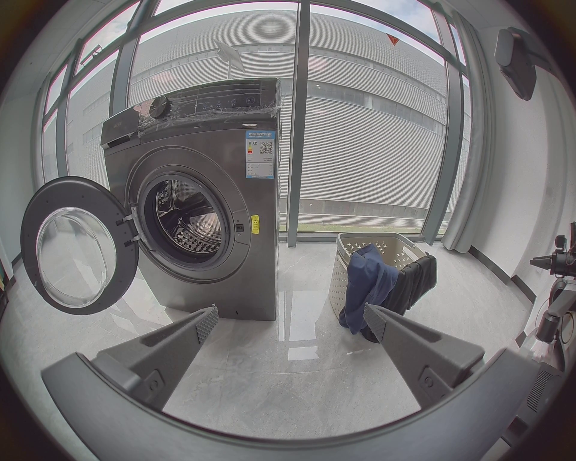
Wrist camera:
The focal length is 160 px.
distance from the spot at column 246, row 169 to the perforated steel drum @ column 192, row 215? I need it in mm. Number only.
Answer:
345
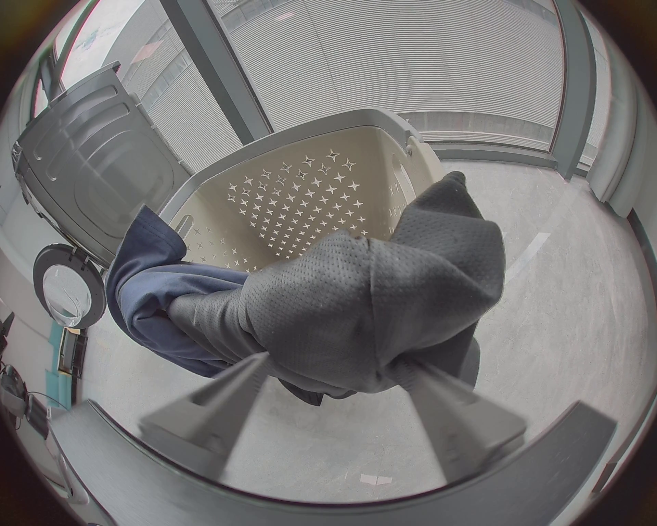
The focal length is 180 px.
distance from the beige laundry basket @ column 286, row 136 to the spot at column 242, row 204? I need it in mm. Number only.
Answer:
175
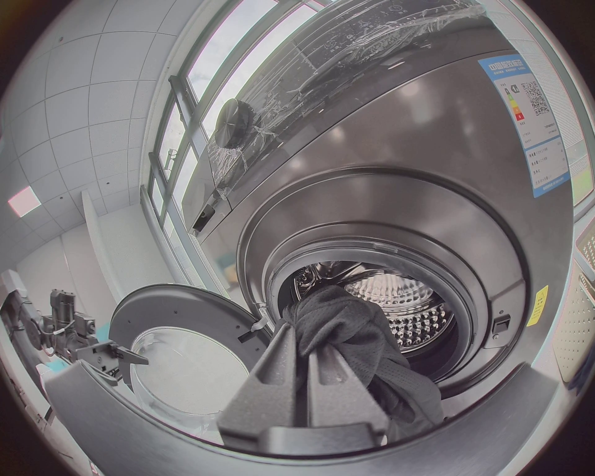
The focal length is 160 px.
distance from the drum @ column 397, row 303 to the spot at column 439, row 271? I need it in mm. Number only.
Answer:
400
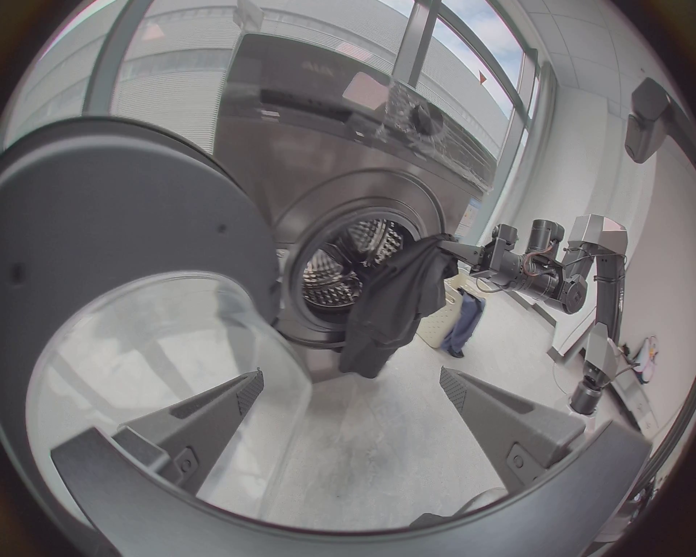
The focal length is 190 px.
distance from the blue garment @ column 464, row 323 to the spot at column 465, row 296? I need it in mm. Number only.
Answer:
119
